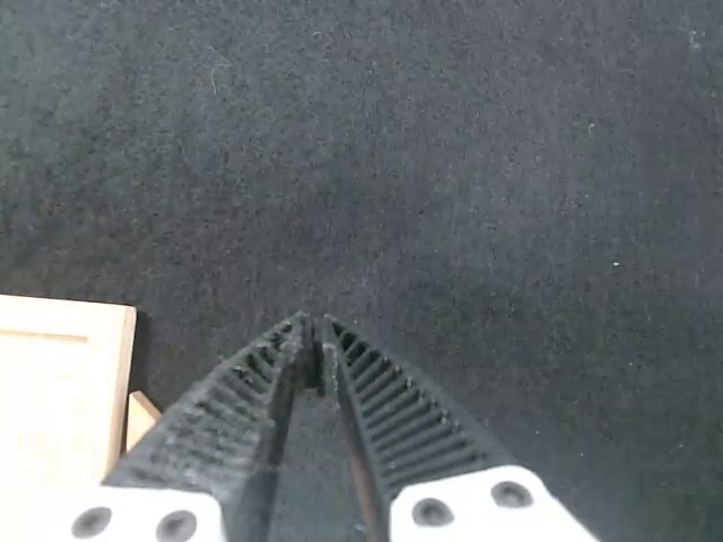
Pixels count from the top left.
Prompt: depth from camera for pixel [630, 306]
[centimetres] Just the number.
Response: 16.3

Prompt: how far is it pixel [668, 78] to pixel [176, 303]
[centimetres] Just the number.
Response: 17.9

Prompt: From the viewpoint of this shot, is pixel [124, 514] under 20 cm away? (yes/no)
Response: Yes

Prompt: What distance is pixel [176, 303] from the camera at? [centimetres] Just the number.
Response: 16.5

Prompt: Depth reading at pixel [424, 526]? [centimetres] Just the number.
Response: 7.3

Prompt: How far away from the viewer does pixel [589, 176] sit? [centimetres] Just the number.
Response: 16.9

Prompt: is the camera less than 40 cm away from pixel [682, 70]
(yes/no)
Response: Yes

